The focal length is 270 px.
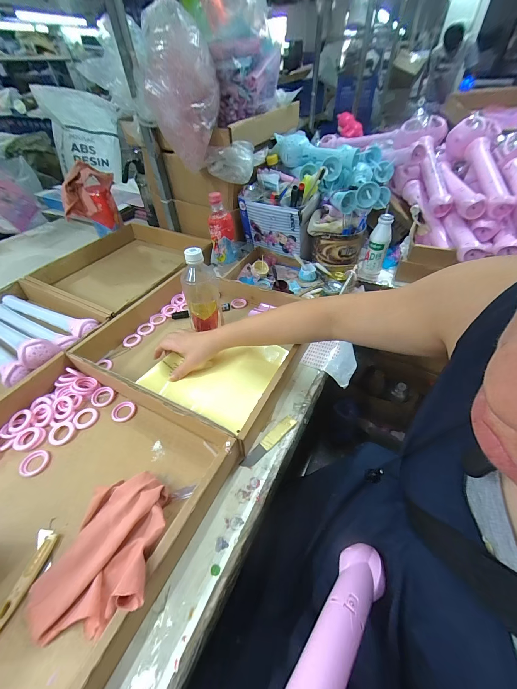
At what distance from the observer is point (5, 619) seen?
280 millimetres

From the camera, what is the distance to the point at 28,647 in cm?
26.9

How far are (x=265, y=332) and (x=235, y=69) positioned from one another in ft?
1.929

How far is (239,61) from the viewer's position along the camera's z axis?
0.569 metres

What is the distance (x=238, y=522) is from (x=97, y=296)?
0.642m

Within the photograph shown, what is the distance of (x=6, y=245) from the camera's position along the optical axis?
920 mm

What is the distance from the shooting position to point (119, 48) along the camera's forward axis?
0.577 meters

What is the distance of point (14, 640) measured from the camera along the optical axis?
271mm

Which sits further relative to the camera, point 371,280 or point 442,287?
point 371,280

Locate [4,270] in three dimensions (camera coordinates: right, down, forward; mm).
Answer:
(-764, -223, 818)

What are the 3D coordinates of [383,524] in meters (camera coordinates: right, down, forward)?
(0.153, 0.221, 0.333)

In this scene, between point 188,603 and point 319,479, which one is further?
point 319,479

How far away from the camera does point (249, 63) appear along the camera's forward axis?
0.577 metres

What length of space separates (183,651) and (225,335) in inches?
14.84

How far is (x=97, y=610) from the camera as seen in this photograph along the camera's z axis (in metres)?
0.277

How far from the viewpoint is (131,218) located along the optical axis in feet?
3.449

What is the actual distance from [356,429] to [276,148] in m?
1.067

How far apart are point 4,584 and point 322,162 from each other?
914mm

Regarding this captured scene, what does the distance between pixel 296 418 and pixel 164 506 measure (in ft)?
0.734

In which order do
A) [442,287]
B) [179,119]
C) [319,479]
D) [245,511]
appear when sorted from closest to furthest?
[442,287], [245,511], [319,479], [179,119]

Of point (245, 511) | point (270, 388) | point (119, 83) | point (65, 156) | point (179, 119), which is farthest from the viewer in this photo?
point (65, 156)

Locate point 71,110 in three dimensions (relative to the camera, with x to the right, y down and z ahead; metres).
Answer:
(-0.946, -1.184, 1.374)
